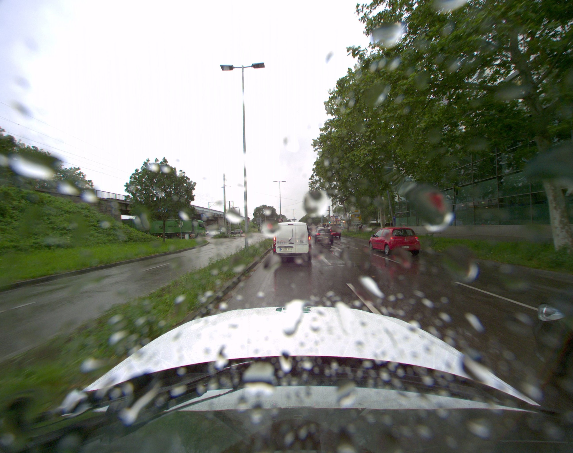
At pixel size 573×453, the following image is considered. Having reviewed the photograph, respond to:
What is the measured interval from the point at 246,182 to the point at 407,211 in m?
32.1

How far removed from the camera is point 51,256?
12.6m

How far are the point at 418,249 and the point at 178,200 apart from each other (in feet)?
75.6

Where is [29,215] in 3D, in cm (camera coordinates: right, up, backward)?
(-2071, 79, -1699)

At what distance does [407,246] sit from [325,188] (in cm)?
2673

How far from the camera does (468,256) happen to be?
30.8ft

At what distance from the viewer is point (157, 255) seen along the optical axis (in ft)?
49.4

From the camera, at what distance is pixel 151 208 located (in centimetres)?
2293

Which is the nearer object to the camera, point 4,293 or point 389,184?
point 4,293

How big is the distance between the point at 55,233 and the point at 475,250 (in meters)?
27.9

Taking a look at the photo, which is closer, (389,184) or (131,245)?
(131,245)

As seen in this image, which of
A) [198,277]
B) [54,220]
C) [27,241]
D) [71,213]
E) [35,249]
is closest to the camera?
[198,277]

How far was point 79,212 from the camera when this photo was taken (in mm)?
22231

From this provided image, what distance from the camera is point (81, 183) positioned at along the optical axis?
5786 centimetres

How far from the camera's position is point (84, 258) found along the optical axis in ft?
38.7

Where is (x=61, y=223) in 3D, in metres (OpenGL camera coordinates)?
(-19.93, 0.19, -18.62)

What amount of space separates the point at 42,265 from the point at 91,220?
47.2ft

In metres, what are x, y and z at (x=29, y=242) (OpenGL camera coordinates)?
(-16.36, -1.04, -13.46)

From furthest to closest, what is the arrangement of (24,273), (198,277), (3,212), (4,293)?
(3,212), (24,273), (4,293), (198,277)

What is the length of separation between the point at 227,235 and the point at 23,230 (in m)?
28.3

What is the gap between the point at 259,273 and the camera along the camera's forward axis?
8.93 m

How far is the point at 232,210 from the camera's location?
50863mm

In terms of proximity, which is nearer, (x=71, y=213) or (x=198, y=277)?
(x=198, y=277)
